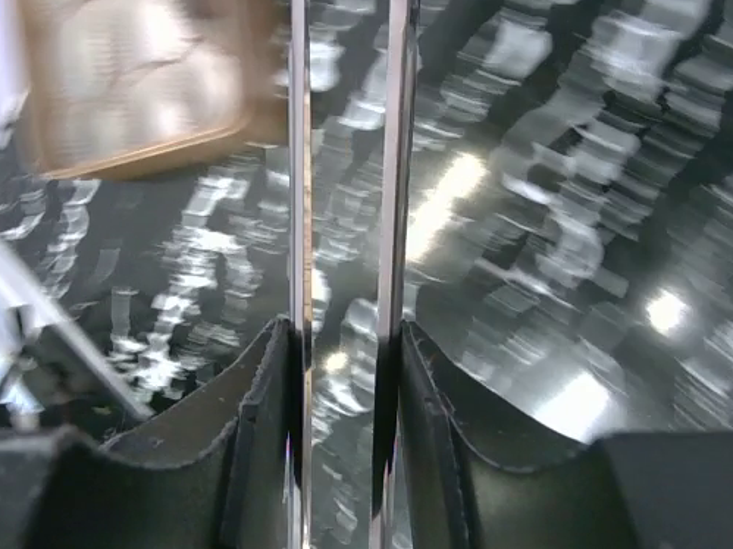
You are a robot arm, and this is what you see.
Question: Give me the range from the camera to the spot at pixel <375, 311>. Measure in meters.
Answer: 0.364

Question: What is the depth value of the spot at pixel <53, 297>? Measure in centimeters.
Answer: 48.2

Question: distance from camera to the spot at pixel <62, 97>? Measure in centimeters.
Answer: 41.7

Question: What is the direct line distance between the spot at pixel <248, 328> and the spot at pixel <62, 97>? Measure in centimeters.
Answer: 22.3

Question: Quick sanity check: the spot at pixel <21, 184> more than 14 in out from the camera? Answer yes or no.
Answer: yes

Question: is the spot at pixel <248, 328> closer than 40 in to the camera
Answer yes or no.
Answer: yes

